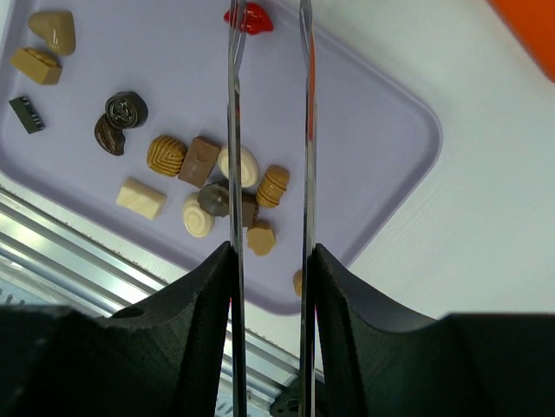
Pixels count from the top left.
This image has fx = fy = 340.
<question>If the image is split into two equal columns numbered 0 and 1 from the right, which holds the tan chocolate located at <166, 154>, column 0 or column 1?</question>
<answer>column 1</answer>
<question>Taking image rows numbered from the top, is the row of the tan heart located at <53, 26> minus the row of the tan chocolate located at <166, 154> positive or negative?</question>
<answer>negative</answer>
<question>In a mirror-image copy of this photo, is the tan chocolate located at <166, 154> to the left or right of the tan heart located at <53, 26>?</question>
<answer>left</answer>
